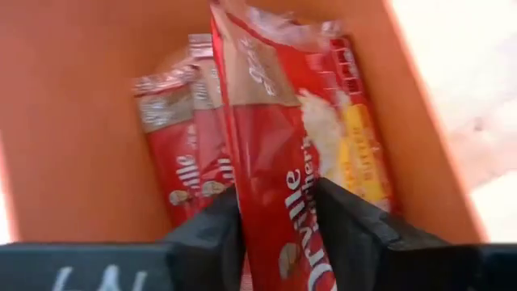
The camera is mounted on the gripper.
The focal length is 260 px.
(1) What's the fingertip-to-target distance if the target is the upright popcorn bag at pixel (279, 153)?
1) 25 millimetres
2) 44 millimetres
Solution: 1)
